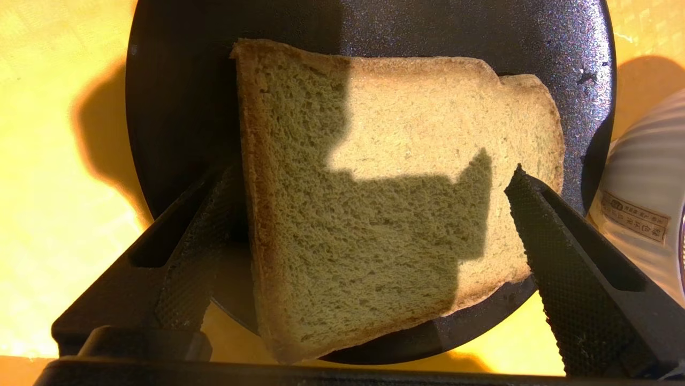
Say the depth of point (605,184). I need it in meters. 0.163
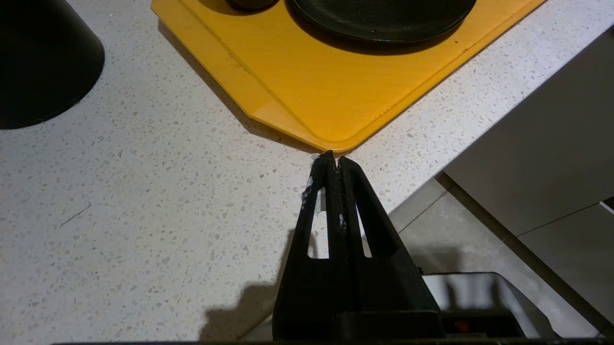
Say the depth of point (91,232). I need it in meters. 0.245
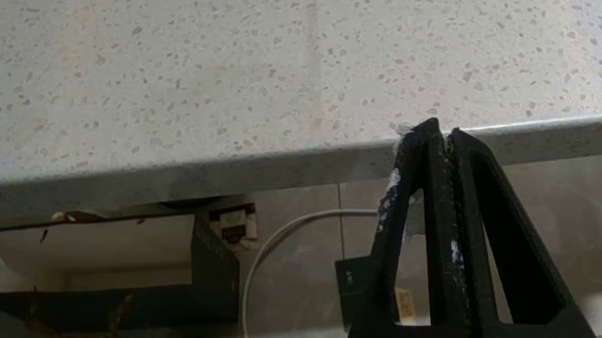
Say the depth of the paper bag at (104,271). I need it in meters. 1.036
